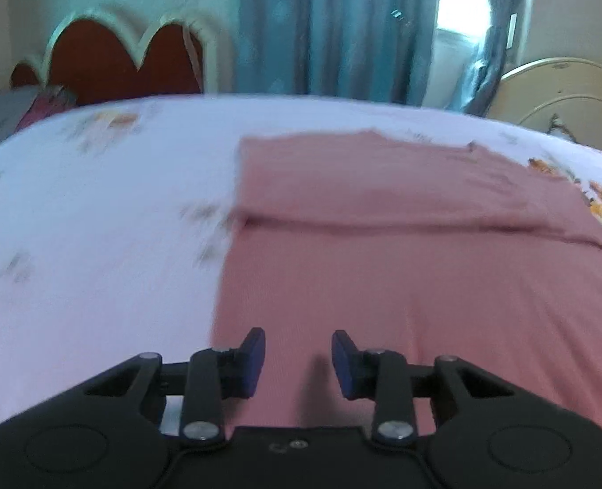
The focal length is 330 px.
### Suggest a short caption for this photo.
Gripper facing pink cloth on a white sheet

### Let me check the distance from the spot at pixel (546, 227) to the pink garment located at (418, 277). Roughly is fine. Don't use digits.
twenty-one centimetres

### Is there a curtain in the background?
Yes, there is.

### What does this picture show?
A black two-fingered gripper is in front of a pink piece of fabric laid on a white, flower-patterned sheet, with curtains and furniture behind.

### the spot at pixel (514, 340) or the pink garment located at (418, 277) nearer to camera
the spot at pixel (514, 340)

### What's the distance from my viewpoint to the bed located at (86, 223)? Roughly is fine. Don't use digits.
twenty-five centimetres

### Need depth of the spot at pixel (341, 147) from the camera. Roughly is fine. Don't use digits.
thirty-nine centimetres

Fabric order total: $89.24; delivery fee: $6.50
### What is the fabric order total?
$89.24

